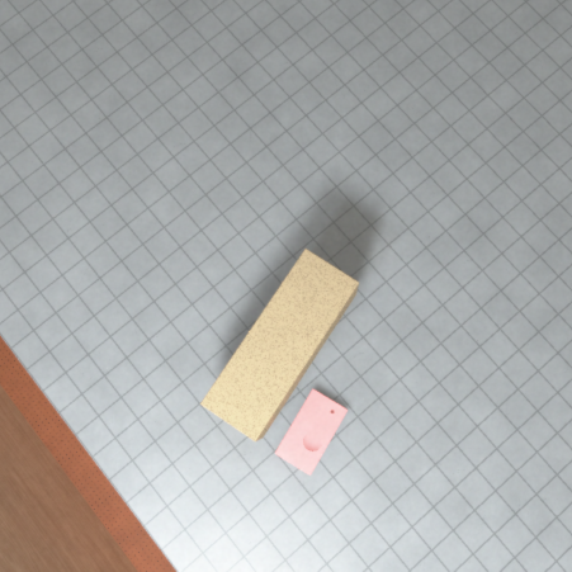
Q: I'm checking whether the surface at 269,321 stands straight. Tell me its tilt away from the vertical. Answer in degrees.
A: Approximately 90°.
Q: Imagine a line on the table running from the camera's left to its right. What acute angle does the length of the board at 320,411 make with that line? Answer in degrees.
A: Approximately 59°.
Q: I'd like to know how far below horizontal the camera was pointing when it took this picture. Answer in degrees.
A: Approximately 79°.
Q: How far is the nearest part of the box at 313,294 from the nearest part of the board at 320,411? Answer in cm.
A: Approximately 2 cm.
